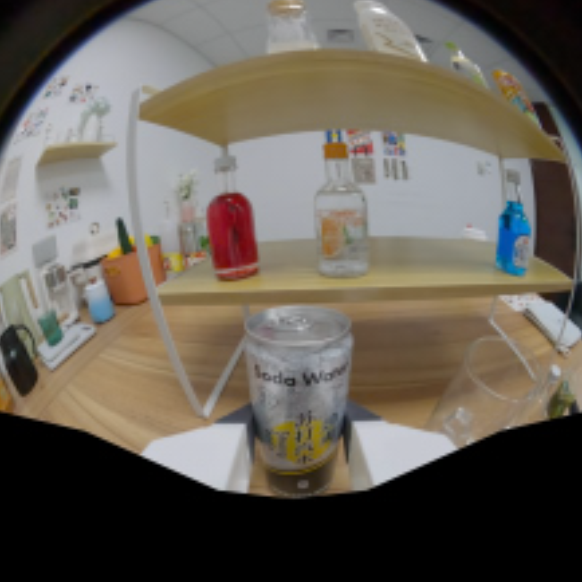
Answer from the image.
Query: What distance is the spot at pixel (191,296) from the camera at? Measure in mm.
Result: About 165 mm.
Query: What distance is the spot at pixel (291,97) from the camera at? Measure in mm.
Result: About 156 mm.
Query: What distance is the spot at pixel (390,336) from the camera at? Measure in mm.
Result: About 356 mm.
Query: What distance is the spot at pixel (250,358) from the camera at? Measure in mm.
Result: About 94 mm.
